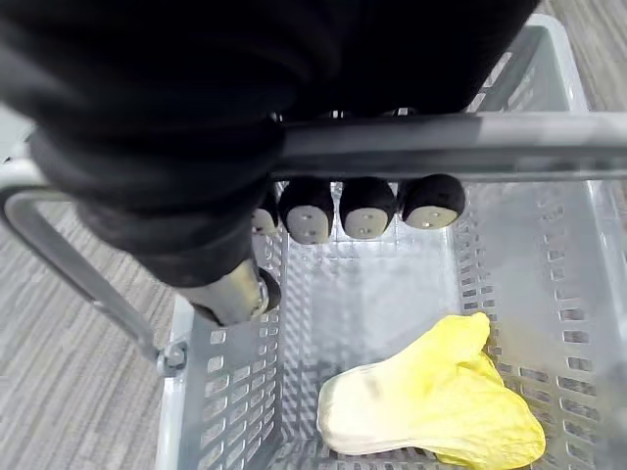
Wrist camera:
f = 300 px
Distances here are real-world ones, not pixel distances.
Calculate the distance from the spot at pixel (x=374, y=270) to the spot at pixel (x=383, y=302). ~38 millimetres.
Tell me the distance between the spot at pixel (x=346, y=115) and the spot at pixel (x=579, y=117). ~55 millimetres.
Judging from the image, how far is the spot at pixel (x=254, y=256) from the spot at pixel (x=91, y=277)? ~80 millimetres.
